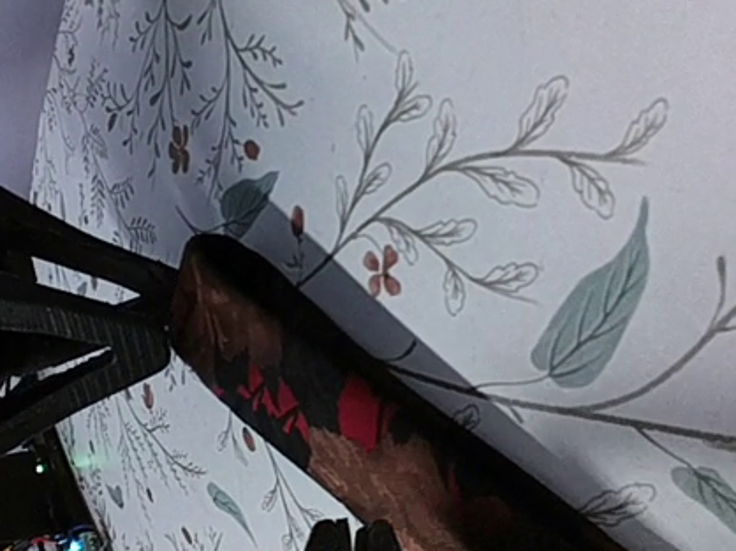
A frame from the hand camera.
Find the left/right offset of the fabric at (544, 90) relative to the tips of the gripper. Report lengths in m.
My estimate is 0.034 m to the right.
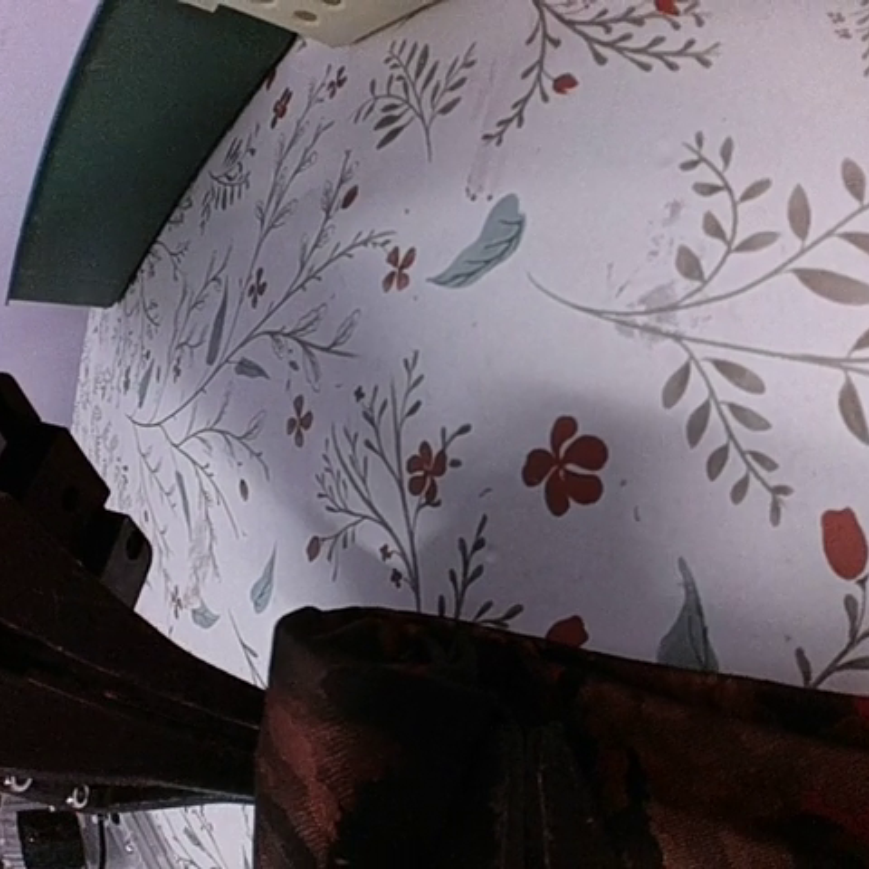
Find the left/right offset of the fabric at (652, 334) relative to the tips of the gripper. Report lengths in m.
My estimate is 0.020 m to the right.
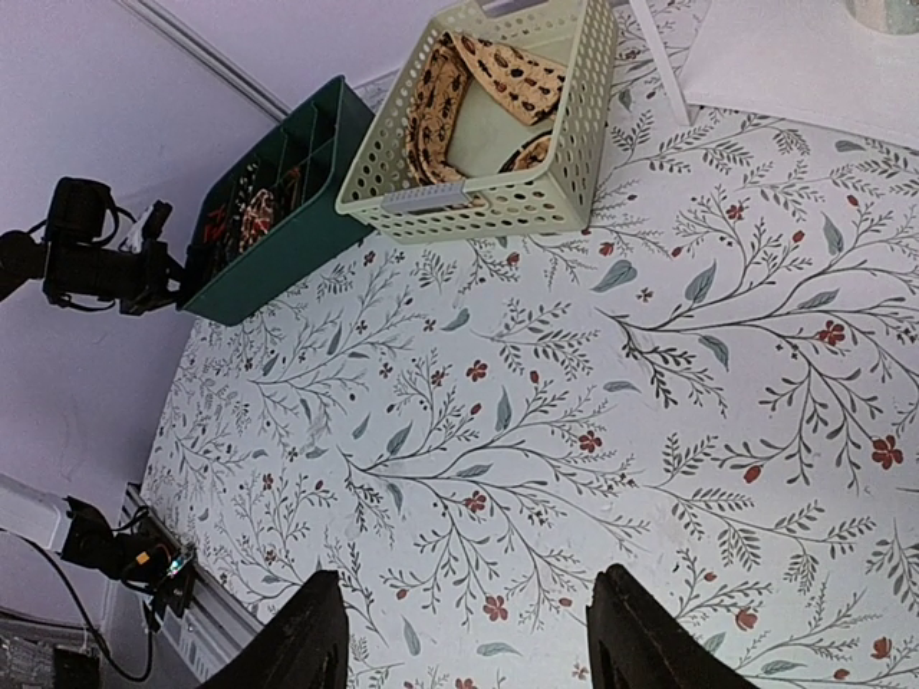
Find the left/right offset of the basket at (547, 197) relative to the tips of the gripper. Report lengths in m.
My estimate is 0.057 m to the right.
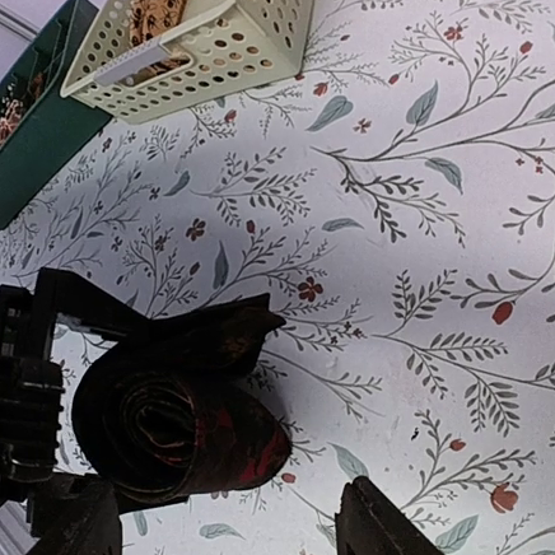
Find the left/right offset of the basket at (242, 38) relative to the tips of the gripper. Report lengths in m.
My estimate is 0.012 m to the right.
